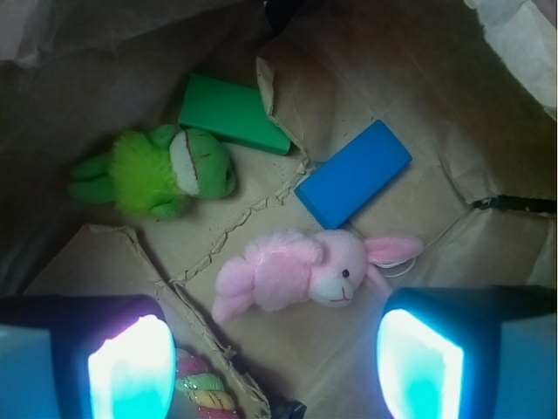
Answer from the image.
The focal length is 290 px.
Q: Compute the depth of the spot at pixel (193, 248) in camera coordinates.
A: The camera is 173 mm from the spot at pixel (193, 248).
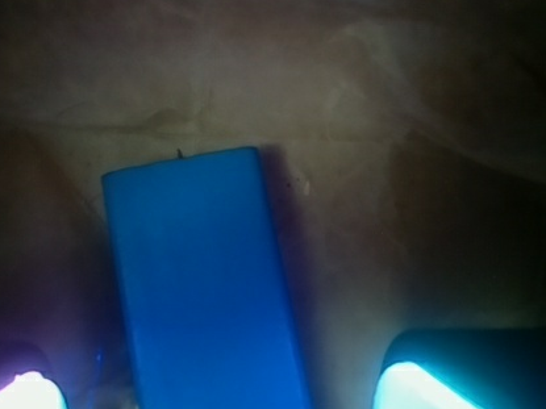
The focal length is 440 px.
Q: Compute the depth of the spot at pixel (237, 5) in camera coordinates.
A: The camera is 82 mm from the spot at pixel (237, 5).
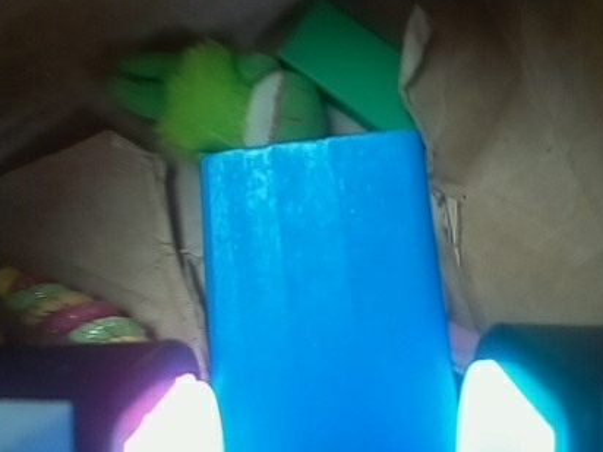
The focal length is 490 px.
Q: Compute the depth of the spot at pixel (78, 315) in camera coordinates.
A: The camera is 191 mm from the spot at pixel (78, 315).
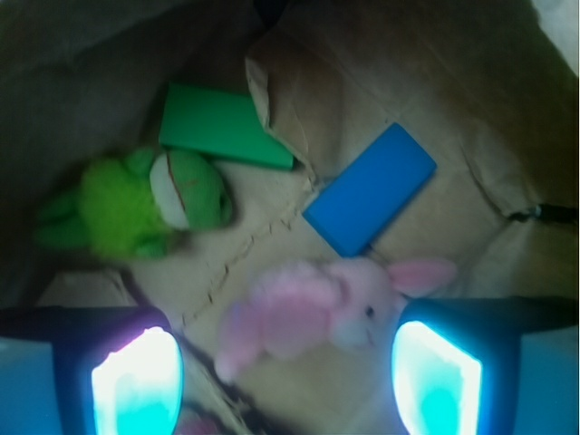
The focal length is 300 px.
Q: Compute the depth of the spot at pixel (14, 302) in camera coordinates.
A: The camera is 143 mm from the spot at pixel (14, 302).
